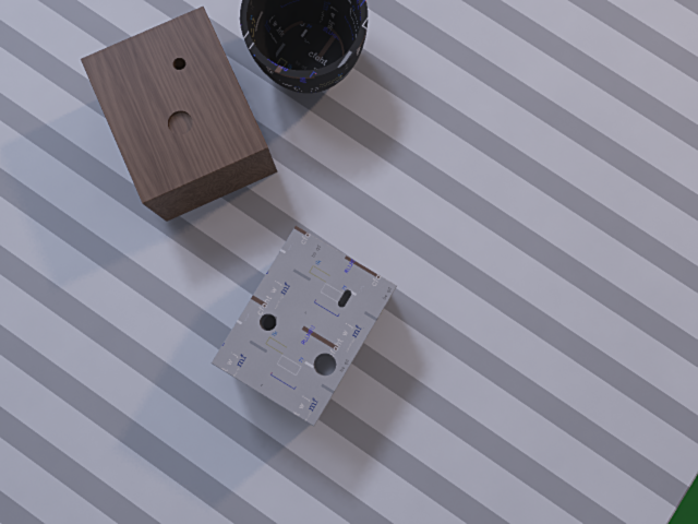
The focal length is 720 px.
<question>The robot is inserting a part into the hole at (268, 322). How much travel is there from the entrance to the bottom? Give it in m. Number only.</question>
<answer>0.02</answer>
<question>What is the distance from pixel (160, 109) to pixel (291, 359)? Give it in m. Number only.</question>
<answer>0.19</answer>
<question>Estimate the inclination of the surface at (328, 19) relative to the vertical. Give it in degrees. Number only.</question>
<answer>22</answer>
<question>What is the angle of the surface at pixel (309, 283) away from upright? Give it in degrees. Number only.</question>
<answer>90</answer>
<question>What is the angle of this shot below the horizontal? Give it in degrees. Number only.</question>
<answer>82</answer>
